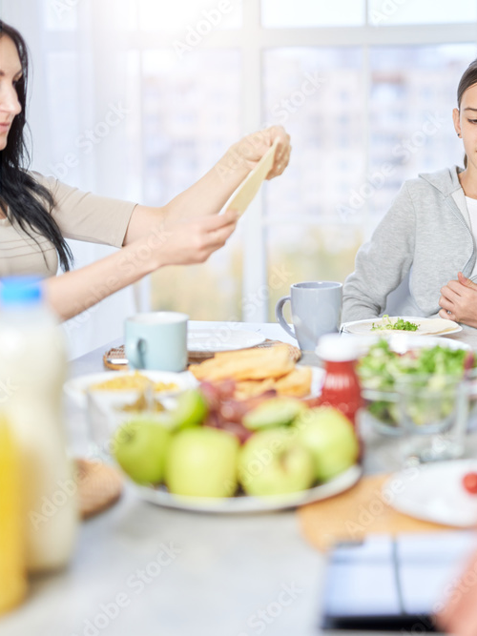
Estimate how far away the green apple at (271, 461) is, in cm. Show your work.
Endpoints: (238, 461), (314, 462)
Real size ~ 7.9 cm
Size in the image = sqrt((314 - 238)**2 + (462 - 461)**2) = 76 px
Focal length ~ 810 px
Depth = focal length * real size / size in the image = 810 * 7.9 / 76 = 84.2 cm
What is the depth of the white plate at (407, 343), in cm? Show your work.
Endpoints: (342, 334), (473, 349)
Real size ~ 24.1 cm
Size in the image = sqrt((473 - 342)**2 + (349 - 334)**2) = 132 px
Depth = focal length * real size / size in the image = 810 * 24.1 / 132 = 147.9 cm
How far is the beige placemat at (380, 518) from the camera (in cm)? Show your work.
Endpoints: (319, 551), (451, 527)
Real size ~ 13.6 cm
Size in the image = sqrt((451 - 319)**2 + (551 - 527)**2) = 134 px
Depth = focal length * real size / size in the image = 810 * 13.6 / 134 = 82.2 cm
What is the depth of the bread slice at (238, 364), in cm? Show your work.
Endpoints: (189, 368), (299, 351)
Real size ~ 17.4 cm
Size in the image = sqrt((299 - 189)**2 + (368 - 351)**2) = 111 px
Depth = focal length * real size / size in the image = 810 * 17.4 / 111 = 127.0 cm
